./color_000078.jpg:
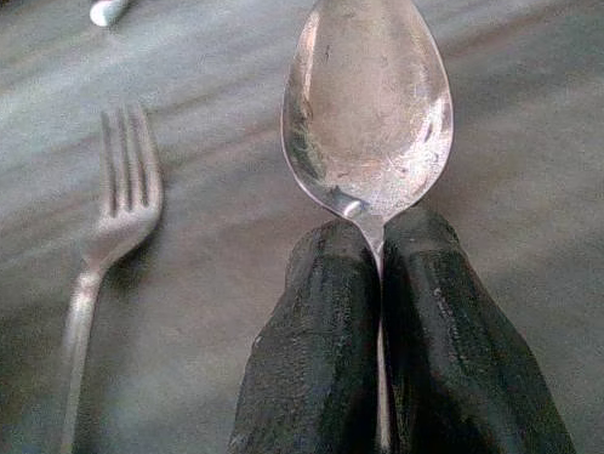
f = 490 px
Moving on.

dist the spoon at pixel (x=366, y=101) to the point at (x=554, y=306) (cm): 6
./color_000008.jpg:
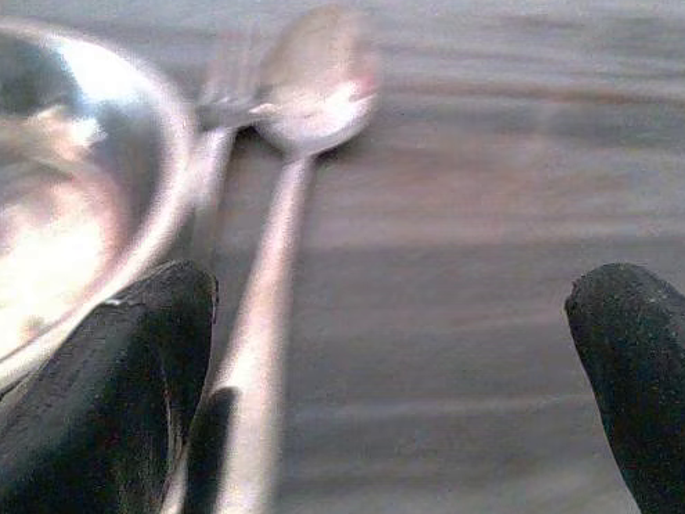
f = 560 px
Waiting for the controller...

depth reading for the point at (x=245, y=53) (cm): 22
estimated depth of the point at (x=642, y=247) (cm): 16
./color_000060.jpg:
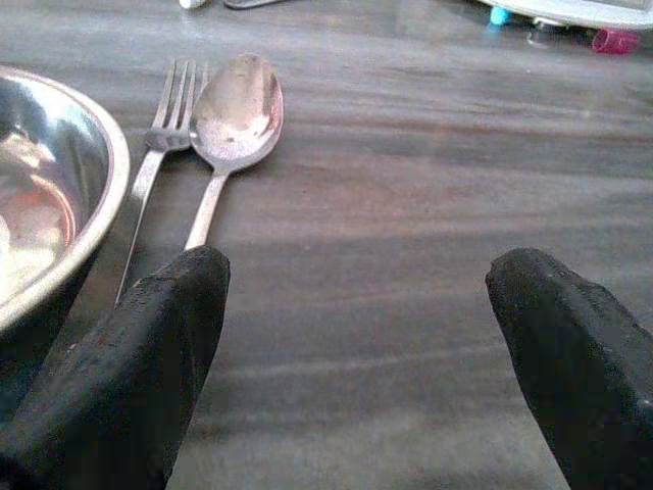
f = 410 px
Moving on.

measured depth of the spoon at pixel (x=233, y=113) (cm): 18
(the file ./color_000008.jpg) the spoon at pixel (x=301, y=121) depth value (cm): 18
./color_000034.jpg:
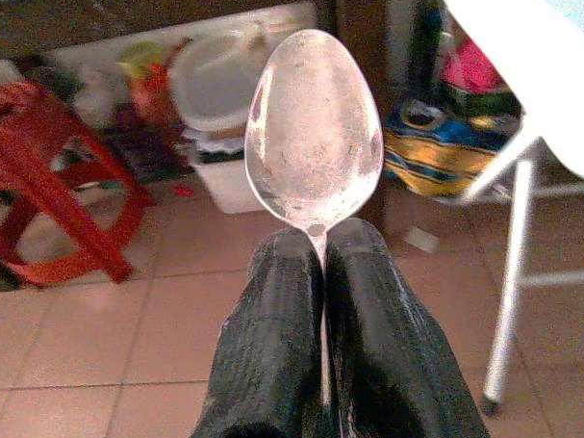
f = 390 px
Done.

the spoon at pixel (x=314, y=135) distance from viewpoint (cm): 12
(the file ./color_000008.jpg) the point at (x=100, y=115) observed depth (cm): 16
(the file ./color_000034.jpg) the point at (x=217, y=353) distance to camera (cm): 6
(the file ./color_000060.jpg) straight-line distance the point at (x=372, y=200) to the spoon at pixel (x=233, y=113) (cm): 7
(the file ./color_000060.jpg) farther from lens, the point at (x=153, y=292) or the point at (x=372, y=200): point at (x=372, y=200)
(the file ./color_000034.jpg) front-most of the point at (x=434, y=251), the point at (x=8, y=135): point at (x=8, y=135)
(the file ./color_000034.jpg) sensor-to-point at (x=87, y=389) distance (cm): 89
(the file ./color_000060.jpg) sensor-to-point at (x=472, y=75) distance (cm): 29
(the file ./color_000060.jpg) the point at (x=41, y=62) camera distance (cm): 21
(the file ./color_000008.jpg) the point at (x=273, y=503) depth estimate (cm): 10
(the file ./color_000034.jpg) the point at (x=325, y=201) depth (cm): 11
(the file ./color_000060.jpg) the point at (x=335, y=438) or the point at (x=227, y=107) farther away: point at (x=227, y=107)
